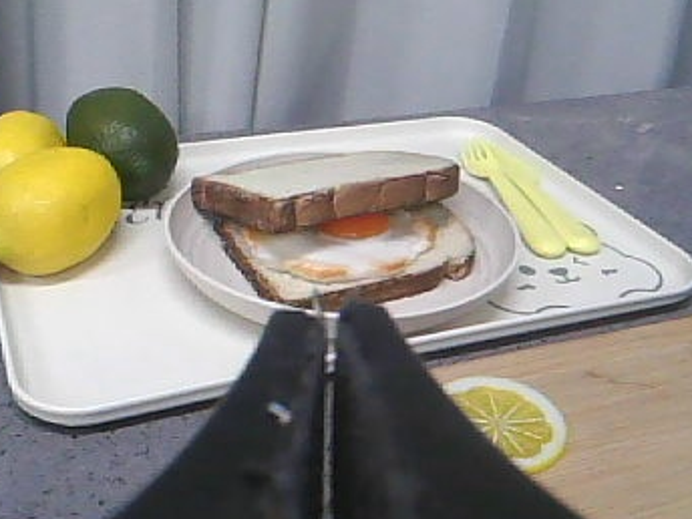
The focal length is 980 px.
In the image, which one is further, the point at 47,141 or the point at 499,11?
the point at 499,11

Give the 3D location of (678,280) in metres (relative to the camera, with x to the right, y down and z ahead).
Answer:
(0.189, 0.011, 0.572)

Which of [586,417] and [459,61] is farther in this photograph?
[459,61]

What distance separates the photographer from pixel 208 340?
1.627 feet

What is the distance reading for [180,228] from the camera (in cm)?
57.4

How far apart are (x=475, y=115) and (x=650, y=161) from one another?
0.144 m

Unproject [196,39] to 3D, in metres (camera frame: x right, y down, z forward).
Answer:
(-0.110, -0.161, 0.708)

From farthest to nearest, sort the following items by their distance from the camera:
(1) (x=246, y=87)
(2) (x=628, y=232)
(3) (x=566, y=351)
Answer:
(1) (x=246, y=87) > (2) (x=628, y=232) > (3) (x=566, y=351)

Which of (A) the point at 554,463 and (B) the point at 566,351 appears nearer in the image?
(A) the point at 554,463

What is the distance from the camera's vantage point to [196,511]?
0.077 m

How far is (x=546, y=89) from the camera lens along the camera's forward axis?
0.866 metres

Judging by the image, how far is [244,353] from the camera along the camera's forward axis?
0.488 metres

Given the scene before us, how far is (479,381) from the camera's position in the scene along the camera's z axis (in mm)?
453

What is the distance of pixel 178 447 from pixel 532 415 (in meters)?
0.151

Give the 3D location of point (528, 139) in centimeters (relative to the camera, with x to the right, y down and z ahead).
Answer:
(14.1, -9.2, 76.1)

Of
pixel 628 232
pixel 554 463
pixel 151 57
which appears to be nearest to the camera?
pixel 554 463

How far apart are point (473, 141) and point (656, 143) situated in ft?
0.492

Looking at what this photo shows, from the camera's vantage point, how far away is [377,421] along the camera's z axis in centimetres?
9.4

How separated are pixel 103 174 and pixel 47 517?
20.6 centimetres

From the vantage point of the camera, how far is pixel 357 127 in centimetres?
73.0

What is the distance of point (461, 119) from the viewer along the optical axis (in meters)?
0.748

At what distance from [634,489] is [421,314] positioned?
125 mm
